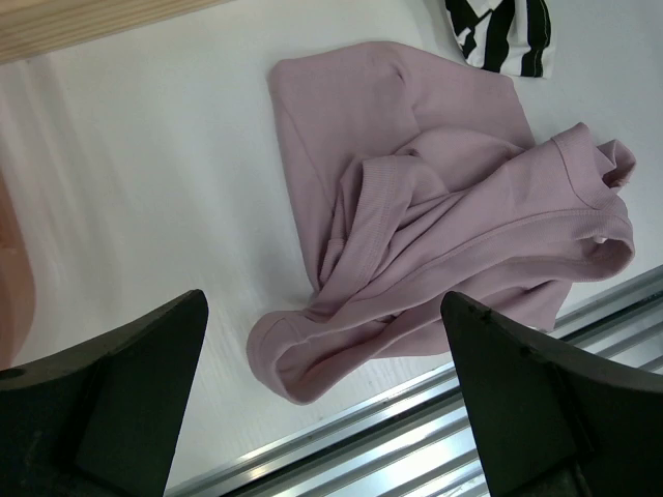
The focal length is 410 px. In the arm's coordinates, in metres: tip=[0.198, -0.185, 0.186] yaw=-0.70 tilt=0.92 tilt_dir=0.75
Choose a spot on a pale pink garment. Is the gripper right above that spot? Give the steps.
Pale pink garment: at (427, 194)
Going straight down, the gripper lands at: (294, 285)
Error right in the picture ~ 0.098 m
Error up in the picture ~ 0.072 m
Picture right, in the arm's axes = (cos(yaw), sin(yaw)) = (cos(-0.70), sin(-0.70)) = (0.765, -0.644)
Picture up, in the arm's axes = (-sin(yaw), cos(yaw)) = (0.644, 0.765)
Move = error right * picture right + error up * picture up = 0.098 * (0.765, -0.644) + 0.072 * (0.644, 0.765) = (0.121, -0.008) m
Goal = tip + move = (0.198, -0.185) + (0.121, -0.008) = (0.319, -0.193) m
Length of the move = sqrt(0.121**2 + (-0.008)**2) = 0.121 m
Lined up (within 0.02 m)? 0.121 >= 0.02, so no
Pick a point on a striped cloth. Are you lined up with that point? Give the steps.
Striped cloth: at (505, 36)
Going straight down, the gripper lands at: (294, 285)
Error right in the picture ~ 0.177 m
Error up in the picture ~ 0.216 m
Picture right, in the arm's axes = (cos(yaw), sin(yaw)) = (cos(-0.70), sin(-0.70)) = (0.765, -0.644)
Picture up, in the arm's axes = (-sin(yaw), cos(yaw)) = (0.644, 0.765)
Move = error right * picture right + error up * picture up = 0.177 * (0.765, -0.644) + 0.216 * (0.644, 0.765) = (0.275, 0.051) m
Goal = tip + move = (0.198, -0.185) + (0.275, 0.051) = (0.473, -0.134) m
Length of the move = sqrt(0.275**2 + 0.051**2) = 0.280 m
Lined up (within 0.02 m)? 0.280 >= 0.02, so no
